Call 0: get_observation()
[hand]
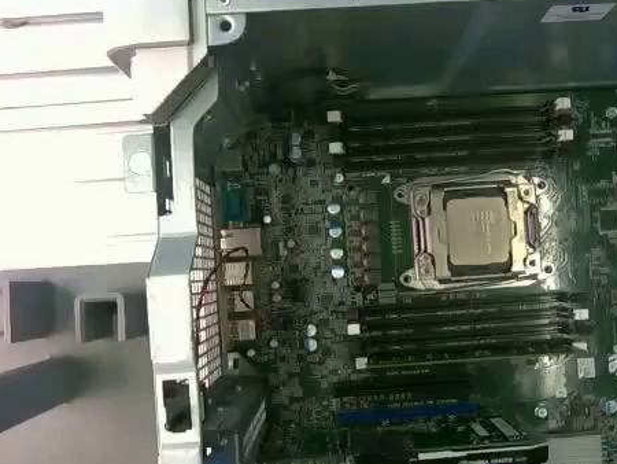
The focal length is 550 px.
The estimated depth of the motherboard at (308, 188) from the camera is 36 centimetres.
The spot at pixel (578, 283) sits 35 centimetres from the camera.
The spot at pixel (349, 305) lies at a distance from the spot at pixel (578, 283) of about 15 centimetres.
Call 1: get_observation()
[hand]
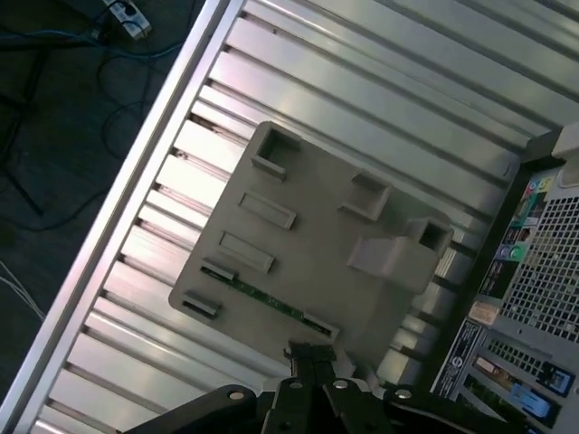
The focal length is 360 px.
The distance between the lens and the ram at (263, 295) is 35 centimetres.
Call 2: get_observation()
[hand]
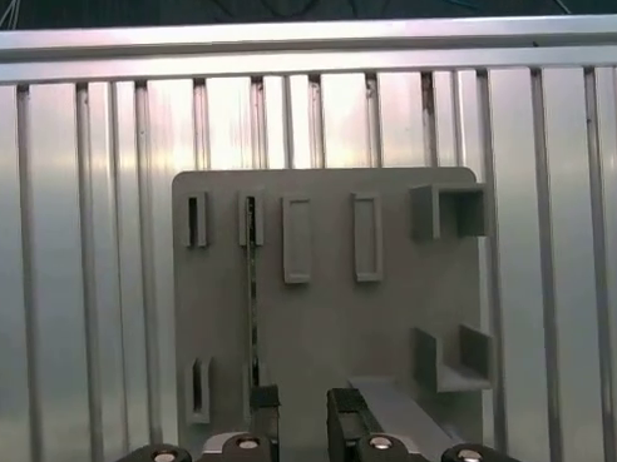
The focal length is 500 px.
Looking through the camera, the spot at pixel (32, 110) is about 32 centimetres away.
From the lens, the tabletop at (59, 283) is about 32 centimetres away.
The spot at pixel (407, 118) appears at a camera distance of 35 centimetres.
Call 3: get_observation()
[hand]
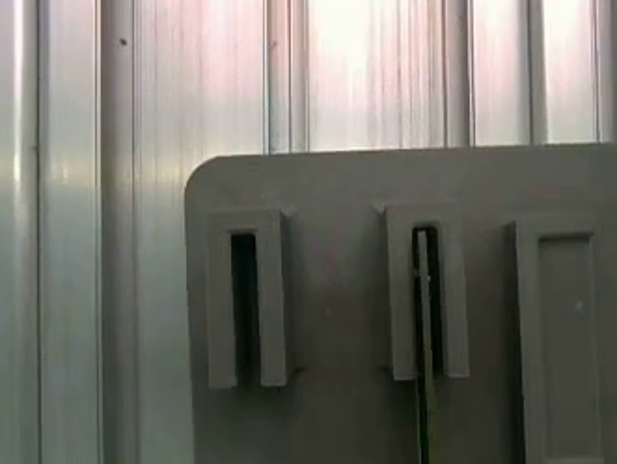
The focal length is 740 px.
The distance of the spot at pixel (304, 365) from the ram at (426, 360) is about 3 centimetres.
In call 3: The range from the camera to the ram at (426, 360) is 15 centimetres.
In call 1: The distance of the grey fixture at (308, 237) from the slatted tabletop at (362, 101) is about 15 centimetres.
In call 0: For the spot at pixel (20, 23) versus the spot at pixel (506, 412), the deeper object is the spot at pixel (20, 23).
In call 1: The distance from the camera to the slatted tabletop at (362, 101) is 36 centimetres.
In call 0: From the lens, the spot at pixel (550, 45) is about 27 centimetres away.
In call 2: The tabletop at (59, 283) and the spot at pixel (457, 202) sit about 27 centimetres from each other.
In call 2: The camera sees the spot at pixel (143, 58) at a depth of 33 centimetres.
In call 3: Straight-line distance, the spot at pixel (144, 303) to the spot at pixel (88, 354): 2 centimetres.
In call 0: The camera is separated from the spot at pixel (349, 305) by 35 centimetres.
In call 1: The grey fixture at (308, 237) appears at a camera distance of 35 centimetres.
